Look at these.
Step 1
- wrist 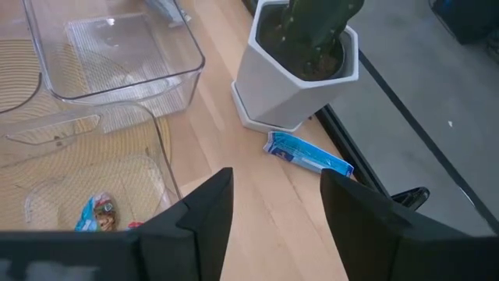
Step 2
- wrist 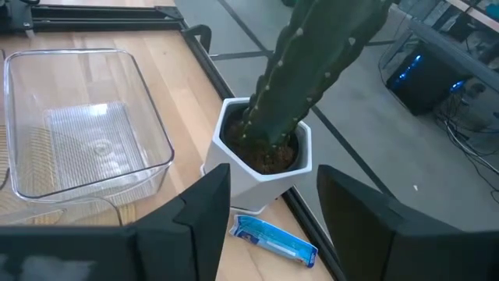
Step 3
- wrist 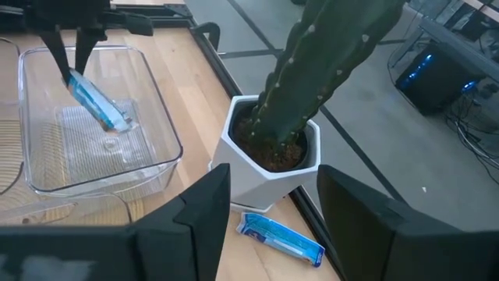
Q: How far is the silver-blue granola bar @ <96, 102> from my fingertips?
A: Estimated at 27.9 centimetres.
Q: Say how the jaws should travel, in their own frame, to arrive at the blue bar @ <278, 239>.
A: Approximately 3.1 centimetres to the right, 20.5 centimetres down and 19.1 centimetres forward.
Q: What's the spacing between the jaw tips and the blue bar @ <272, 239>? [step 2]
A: The gap is 28.3 centimetres.
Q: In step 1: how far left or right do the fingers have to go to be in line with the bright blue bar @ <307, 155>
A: 7.1 centimetres to the right or so.
